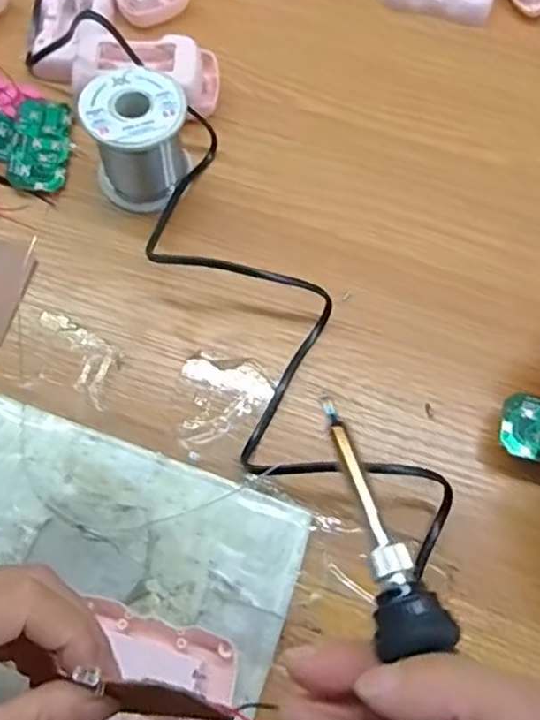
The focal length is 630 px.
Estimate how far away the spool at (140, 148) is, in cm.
40.2
